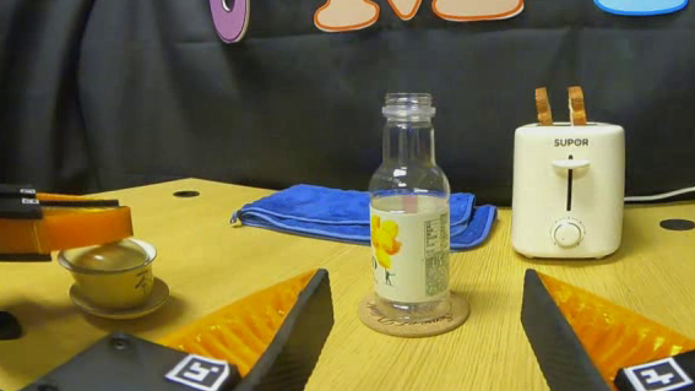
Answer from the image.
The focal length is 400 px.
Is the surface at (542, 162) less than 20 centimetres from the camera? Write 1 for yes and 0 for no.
0
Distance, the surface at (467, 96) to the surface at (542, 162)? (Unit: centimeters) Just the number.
22.8
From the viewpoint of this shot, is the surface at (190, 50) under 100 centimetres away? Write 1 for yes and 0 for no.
1
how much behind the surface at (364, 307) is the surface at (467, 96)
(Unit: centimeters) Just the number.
21.5
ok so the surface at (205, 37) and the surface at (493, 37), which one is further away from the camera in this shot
surface at (205, 37)
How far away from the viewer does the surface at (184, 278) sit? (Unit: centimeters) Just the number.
34.5
